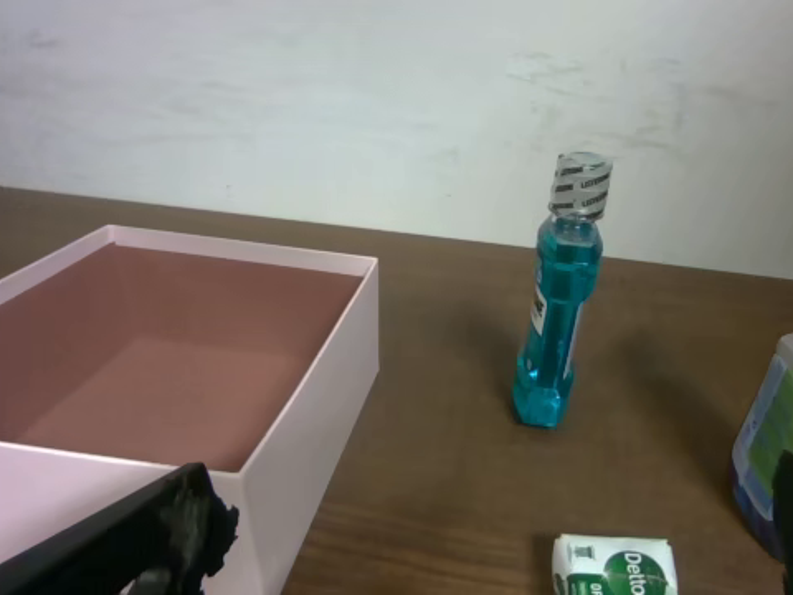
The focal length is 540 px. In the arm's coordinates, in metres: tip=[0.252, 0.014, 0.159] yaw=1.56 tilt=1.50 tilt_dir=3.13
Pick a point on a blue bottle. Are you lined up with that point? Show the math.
Blue bottle: at (567, 238)
Spot straight below the gripper: below the picture
Error right in the picture ≈ 0.054 m
Error up in the picture ≈ 0.212 m
Picture right, in the arm's axes = (cos(yaw), sin(yaw)) = (cos(1.56), sin(1.56)) = (0.011, 1.000)
Picture up, in the arm's axes = (-sin(yaw), cos(yaw)) = (-1.000, 0.011)
Move = error right · picture right + error up · picture up = 0.054 · (0.011, 1.000) + 0.212 · (-1.000, 0.011) = (-0.211, 0.056) m
Goal = tip + move = (0.252, 0.014) + (-0.211, 0.056) = (0.041, 0.070) m
Distance to move = √((-0.211)² + 0.056²) = 0.218 m
Lined up (within 0.02 m)? 0.218 ≥ 0.02, so no
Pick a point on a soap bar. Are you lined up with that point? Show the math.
Soap bar: at (600, 564)
Spot straight below the gripper: below the picture
Error right in the picture ≈ 0.069 m
Error up in the picture ≈ 0.088 m
Picture right, in the arm's axes = (cos(yaw), sin(yaw)) = (cos(1.56), sin(1.56)) = (0.011, 1.000)
Picture up, in the arm's axes = (-sin(yaw), cos(yaw)) = (-1.000, 0.011)
Move = error right · picture right + error up · picture up = 0.069 · (0.011, 1.000) + 0.088 · (-1.000, 0.011) = (-0.087, 0.070) m
Goal = tip + move = (0.252, 0.014) + (-0.087, 0.070) = (0.165, 0.084) m
Distance to move = √((-0.087)² + 0.070²) = 0.112 m
Lined up (within 0.02 m)? 0.112 ≥ 0.02, so no
